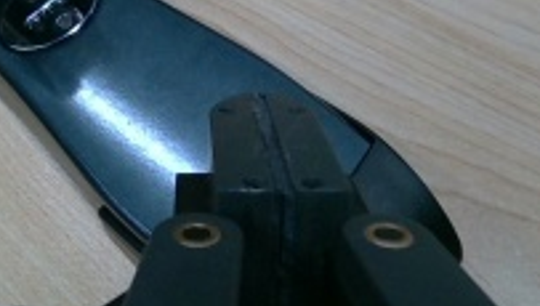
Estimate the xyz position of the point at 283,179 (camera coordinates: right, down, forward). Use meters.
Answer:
(0.002, 0.003, 0.076)

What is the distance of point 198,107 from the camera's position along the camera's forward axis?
12.4 cm

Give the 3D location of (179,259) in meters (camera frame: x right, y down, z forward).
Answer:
(-0.010, 0.011, 0.063)

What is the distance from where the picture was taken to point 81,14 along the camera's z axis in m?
0.14

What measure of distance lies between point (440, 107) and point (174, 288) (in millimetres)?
97

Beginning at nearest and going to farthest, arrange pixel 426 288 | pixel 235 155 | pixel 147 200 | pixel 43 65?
pixel 426 288 < pixel 235 155 < pixel 147 200 < pixel 43 65

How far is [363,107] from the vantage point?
139 millimetres

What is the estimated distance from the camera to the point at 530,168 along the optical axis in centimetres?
13.1

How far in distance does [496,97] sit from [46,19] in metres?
0.11

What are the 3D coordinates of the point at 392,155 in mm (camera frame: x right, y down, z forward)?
(20, 0, 101)

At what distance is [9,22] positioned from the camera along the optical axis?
13.4 centimetres

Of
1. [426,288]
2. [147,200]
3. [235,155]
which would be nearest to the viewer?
[426,288]

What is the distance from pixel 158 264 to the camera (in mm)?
62

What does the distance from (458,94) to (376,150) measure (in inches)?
1.93

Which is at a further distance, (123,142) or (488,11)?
(488,11)

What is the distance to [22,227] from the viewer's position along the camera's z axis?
0.420 feet

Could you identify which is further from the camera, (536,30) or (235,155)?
(536,30)

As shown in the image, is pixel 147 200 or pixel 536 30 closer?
pixel 147 200

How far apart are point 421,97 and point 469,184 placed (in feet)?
0.08

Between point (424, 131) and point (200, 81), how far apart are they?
5.2 cm

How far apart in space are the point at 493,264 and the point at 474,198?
0.046ft

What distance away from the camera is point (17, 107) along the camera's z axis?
0.14 m

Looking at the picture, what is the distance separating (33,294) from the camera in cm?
12.1
